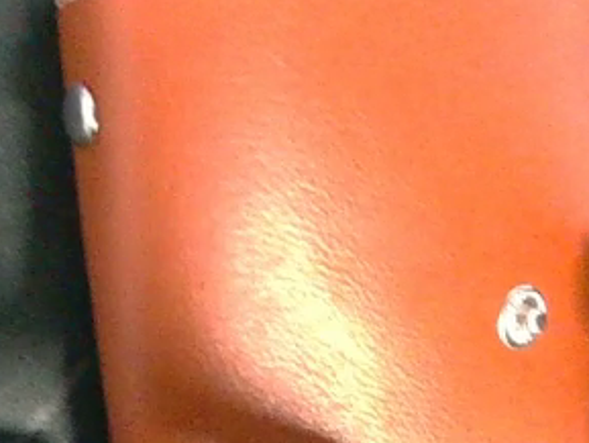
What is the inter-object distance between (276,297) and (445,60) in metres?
0.036

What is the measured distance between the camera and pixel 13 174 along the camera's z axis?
0.089m

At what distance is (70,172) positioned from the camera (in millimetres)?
93

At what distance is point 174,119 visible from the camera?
0.266 feet

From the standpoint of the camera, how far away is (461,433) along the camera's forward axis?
104 mm

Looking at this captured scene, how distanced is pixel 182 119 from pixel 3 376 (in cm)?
3.7

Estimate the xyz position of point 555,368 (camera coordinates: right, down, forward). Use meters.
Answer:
(0.036, 0.020, 0.113)

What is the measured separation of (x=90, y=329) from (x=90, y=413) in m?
0.011

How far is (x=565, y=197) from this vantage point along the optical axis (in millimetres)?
113

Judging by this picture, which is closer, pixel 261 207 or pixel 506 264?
pixel 261 207

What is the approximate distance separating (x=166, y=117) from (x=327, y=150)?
19 millimetres

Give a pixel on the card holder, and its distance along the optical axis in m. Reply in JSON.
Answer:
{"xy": [345, 243], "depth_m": 0.092}

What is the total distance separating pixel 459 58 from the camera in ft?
0.328

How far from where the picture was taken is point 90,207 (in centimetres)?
8.5

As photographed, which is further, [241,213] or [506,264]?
[506,264]

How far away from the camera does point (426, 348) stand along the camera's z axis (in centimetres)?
10.0

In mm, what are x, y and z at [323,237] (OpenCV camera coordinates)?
(3, 2, 90)
